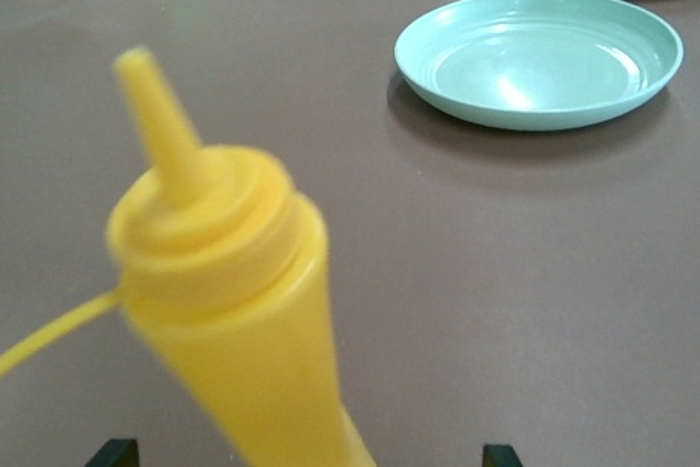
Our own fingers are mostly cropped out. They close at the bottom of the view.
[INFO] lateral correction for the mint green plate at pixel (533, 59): 15.0 cm right.
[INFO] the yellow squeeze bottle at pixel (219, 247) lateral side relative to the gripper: Left.
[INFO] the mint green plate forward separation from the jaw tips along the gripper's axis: 30.0 cm.
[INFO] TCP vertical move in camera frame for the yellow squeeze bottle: Up.
